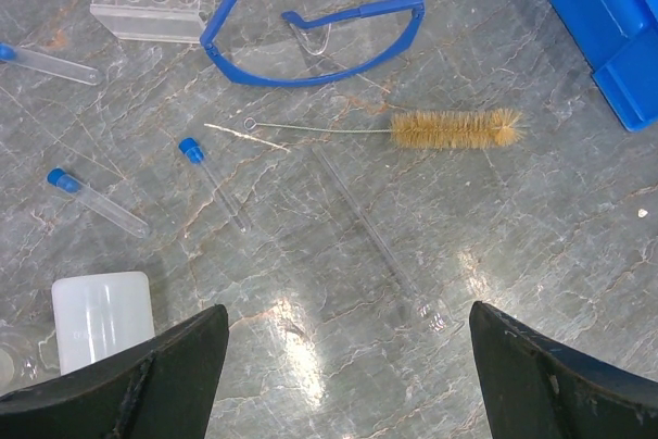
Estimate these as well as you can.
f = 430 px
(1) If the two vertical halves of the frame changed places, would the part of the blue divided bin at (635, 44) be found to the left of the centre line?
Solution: yes
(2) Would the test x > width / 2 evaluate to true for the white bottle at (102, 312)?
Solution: no
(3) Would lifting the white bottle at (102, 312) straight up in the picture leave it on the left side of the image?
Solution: yes
